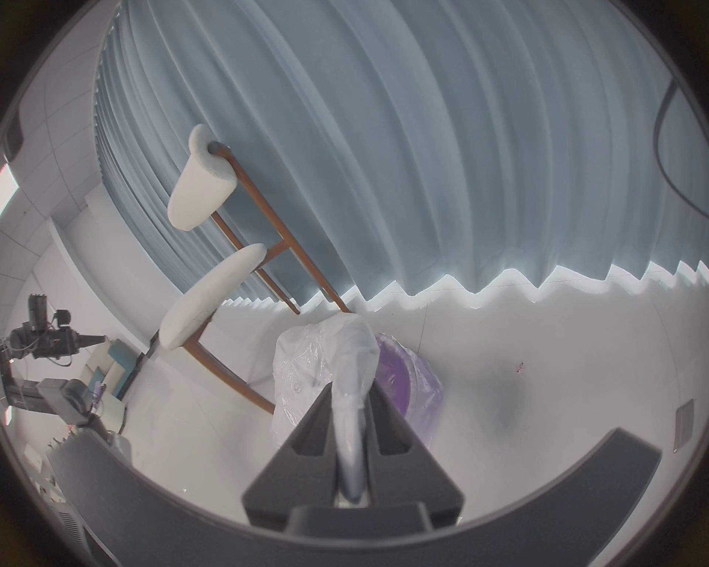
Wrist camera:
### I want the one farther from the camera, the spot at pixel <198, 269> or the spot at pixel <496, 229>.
The spot at pixel <198, 269> is the more distant one.

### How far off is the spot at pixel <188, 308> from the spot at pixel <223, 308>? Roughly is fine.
~164 cm

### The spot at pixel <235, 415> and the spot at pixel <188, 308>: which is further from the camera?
It's the spot at pixel <235, 415>.

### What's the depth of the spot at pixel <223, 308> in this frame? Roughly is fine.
The camera is 161 cm from the spot at pixel <223, 308>.

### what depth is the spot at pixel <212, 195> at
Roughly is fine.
Estimated at 47 cm.

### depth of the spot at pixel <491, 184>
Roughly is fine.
That's 37 cm.

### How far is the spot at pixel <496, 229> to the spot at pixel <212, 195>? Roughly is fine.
Around 83 cm, point to point.

